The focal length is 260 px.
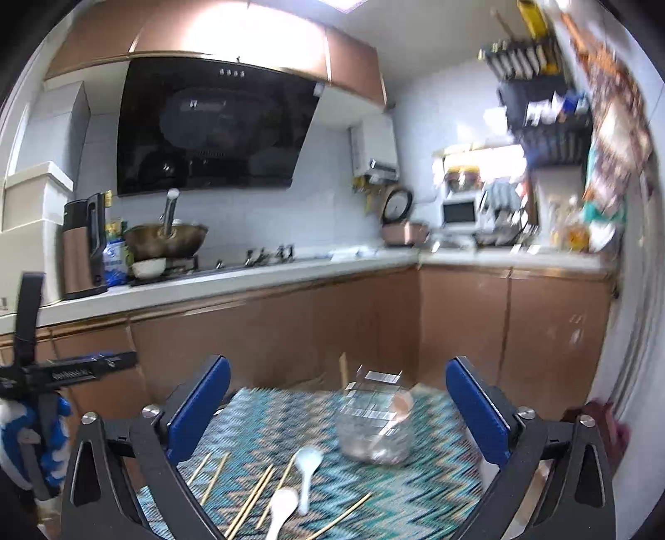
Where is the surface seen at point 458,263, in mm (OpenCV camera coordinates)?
(518, -82, 1022)

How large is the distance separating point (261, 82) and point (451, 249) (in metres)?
1.123

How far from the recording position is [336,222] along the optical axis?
155.9cm

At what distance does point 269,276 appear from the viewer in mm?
707

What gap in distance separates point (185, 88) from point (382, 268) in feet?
3.567

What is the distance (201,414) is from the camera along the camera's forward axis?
85mm

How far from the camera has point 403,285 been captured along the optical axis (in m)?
1.119

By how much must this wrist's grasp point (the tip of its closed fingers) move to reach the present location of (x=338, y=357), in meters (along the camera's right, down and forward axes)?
(0.000, 0.234, 0.781)

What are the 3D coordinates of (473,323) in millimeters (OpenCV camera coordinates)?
(587, 178, 1001)

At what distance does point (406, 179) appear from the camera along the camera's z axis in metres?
1.757

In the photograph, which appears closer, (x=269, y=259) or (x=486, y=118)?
(x=269, y=259)

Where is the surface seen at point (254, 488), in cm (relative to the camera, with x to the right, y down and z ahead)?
(-14.7, 36.1, 32.4)

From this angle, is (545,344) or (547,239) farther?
(547,239)

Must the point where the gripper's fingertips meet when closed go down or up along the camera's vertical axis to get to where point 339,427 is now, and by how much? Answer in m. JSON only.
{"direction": "down", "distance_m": 0.222}

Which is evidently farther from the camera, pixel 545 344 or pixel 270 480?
pixel 545 344

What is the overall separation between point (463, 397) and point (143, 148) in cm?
117.5

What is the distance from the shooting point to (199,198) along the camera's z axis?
3.430 feet

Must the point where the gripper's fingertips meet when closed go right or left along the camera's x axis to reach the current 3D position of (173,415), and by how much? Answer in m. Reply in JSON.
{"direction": "left", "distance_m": 0.061}

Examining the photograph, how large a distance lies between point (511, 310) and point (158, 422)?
1.095 m

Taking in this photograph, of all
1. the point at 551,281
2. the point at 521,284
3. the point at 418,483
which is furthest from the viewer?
the point at 521,284

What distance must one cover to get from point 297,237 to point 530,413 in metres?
1.399

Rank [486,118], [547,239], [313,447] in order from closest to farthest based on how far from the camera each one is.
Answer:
[313,447] < [547,239] < [486,118]

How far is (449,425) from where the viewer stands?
0.460 meters

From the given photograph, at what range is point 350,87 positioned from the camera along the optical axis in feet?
3.384

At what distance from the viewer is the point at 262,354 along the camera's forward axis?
716mm

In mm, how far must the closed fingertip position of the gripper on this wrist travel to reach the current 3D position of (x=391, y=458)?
386

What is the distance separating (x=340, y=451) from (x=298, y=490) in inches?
4.91
